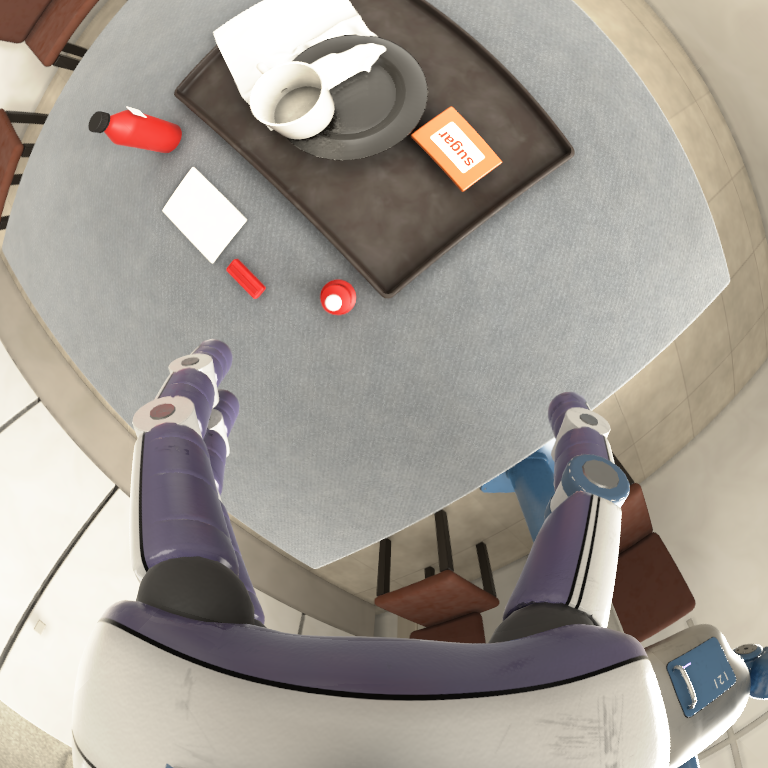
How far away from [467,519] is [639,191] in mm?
1730

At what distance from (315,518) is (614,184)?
850 mm

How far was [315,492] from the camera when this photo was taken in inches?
24.93

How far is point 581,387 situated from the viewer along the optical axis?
1.654ft

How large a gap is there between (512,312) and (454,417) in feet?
0.648

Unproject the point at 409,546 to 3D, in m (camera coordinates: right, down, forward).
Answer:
(0.156, 0.991, 1.829)

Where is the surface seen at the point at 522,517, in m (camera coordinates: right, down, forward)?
(0.812, 0.782, 1.695)

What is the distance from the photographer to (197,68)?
0.889 feet

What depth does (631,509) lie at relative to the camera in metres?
1.061

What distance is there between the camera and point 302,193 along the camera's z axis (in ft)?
1.273

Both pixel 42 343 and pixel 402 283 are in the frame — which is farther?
pixel 42 343

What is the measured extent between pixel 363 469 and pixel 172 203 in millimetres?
573

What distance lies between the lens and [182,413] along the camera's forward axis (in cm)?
7.0

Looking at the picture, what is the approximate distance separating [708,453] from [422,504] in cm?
202.7

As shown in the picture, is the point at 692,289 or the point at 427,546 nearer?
the point at 692,289

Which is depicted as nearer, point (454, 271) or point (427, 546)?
point (454, 271)

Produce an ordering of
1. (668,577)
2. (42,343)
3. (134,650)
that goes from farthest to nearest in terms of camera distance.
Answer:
(42,343) > (668,577) > (134,650)

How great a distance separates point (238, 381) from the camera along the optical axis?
1.727ft

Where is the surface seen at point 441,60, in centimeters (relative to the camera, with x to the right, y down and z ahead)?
(7.9, -44.5, 28.8)

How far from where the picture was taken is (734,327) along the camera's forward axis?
1089 millimetres

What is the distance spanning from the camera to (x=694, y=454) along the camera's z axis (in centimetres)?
136.0

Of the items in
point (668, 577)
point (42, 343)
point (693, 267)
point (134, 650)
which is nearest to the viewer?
point (134, 650)

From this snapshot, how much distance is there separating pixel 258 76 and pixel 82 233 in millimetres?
450
